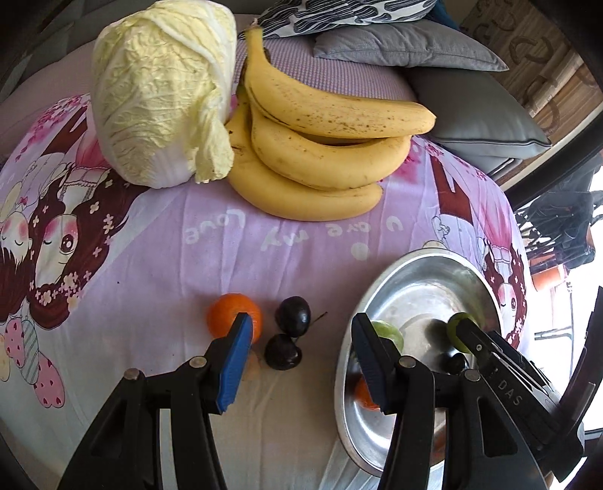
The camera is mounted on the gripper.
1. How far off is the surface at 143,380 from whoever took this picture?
6.0 centimeters.
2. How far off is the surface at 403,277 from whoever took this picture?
20.3 centimeters.
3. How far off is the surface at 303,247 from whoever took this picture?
20.7 centimeters.
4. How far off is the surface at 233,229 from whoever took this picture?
19.4 centimeters.
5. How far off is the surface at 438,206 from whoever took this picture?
27.0 centimeters.
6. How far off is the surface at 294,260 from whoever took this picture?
20.1 centimeters.
